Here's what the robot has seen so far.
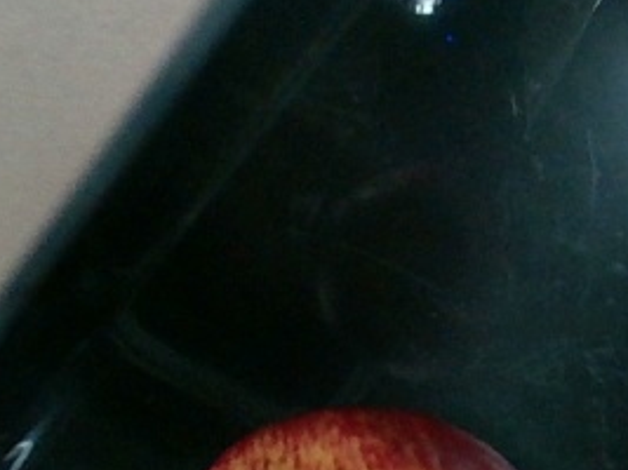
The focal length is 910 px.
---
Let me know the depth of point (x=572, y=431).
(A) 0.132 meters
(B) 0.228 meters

B

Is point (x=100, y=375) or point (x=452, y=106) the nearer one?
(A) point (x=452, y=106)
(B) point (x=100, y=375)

A

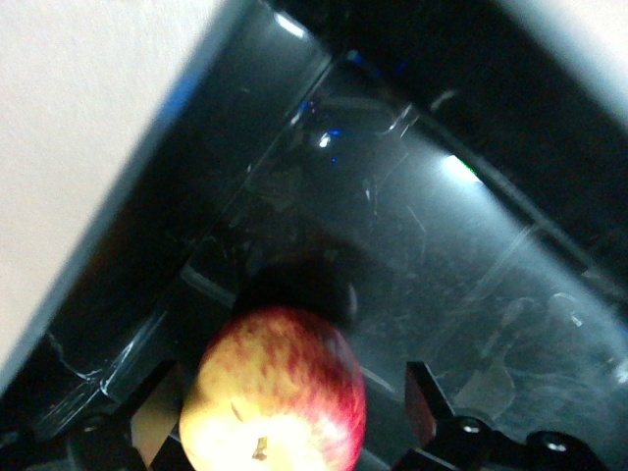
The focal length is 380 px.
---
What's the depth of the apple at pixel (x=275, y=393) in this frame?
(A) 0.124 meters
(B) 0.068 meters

A

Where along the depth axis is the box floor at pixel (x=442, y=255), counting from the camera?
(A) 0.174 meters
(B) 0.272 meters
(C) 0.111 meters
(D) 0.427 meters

A

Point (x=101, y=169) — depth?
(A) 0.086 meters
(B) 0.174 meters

B

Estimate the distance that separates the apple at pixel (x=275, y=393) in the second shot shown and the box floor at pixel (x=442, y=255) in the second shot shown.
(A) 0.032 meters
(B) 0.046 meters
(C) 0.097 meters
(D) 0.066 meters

C

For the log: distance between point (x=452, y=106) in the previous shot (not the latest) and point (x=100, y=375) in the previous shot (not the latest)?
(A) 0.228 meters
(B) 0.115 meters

B

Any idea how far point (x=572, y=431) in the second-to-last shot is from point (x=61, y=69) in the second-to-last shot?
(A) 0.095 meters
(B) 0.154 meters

B

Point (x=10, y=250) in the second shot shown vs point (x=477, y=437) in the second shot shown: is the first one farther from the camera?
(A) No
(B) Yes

B

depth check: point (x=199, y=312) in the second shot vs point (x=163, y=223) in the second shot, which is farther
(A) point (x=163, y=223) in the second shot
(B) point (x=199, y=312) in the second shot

B

